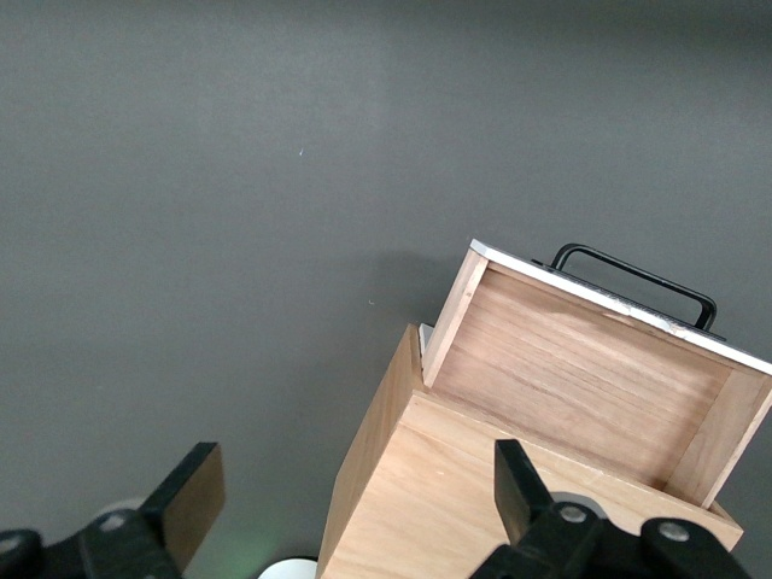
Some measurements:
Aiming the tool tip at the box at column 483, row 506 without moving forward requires 0.097 m right and 0.158 m down.
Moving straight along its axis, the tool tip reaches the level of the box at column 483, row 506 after 0.257 m.
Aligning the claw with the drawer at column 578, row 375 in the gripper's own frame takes 0.207 m right and 0.050 m down.
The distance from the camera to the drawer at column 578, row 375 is 0.486 m.
